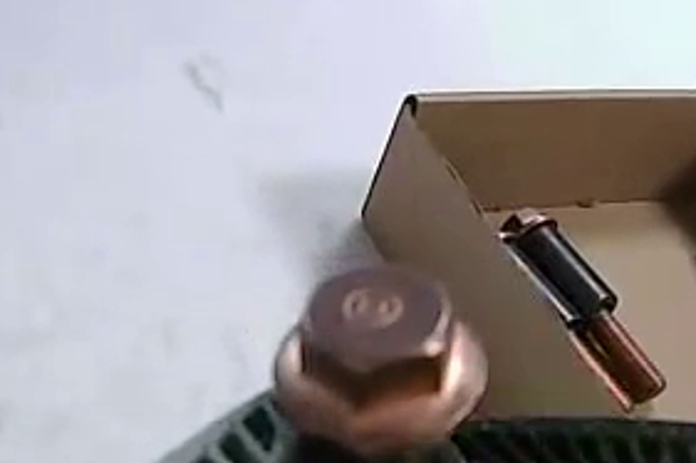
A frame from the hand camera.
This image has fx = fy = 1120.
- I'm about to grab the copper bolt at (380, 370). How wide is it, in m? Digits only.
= 0.020
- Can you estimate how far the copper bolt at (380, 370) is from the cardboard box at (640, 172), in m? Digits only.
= 0.315
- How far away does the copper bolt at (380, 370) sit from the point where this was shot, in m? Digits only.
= 0.110
